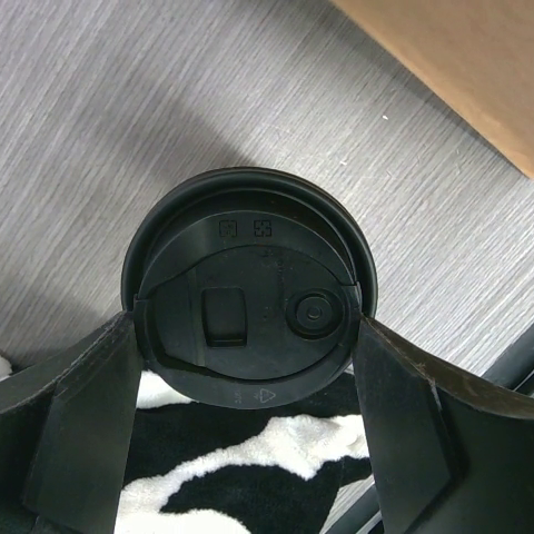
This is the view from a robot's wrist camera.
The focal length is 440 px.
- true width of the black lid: 8.5 cm
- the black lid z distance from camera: 13.5 cm
